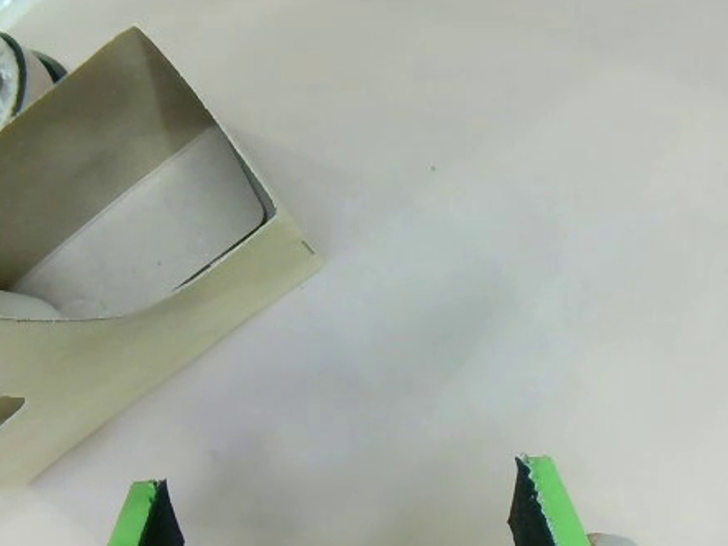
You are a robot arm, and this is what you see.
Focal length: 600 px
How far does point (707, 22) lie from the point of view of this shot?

Around 9.9 in

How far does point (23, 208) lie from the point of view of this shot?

Around 8.4 in

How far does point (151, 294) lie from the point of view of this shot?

Around 9.9 in

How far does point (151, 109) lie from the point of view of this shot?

Around 8.4 in

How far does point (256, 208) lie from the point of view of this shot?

Around 10.0 in

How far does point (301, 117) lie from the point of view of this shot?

Around 10.2 in

